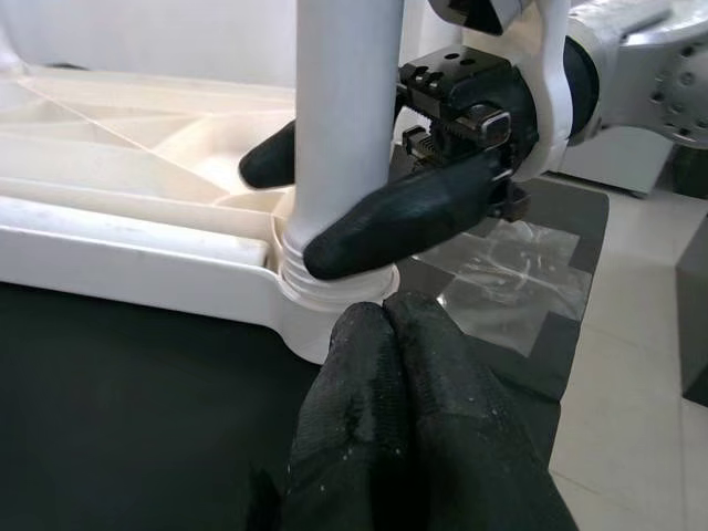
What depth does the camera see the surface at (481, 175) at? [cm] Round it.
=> Roughly 16cm from the viewpoint.
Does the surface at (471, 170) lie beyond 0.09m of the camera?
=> Yes
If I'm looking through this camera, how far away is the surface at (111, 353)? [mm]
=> The camera is 257mm from the surface at (111, 353).
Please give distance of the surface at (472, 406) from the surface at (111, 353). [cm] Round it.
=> Roughly 25cm.
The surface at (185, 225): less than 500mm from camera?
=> Yes
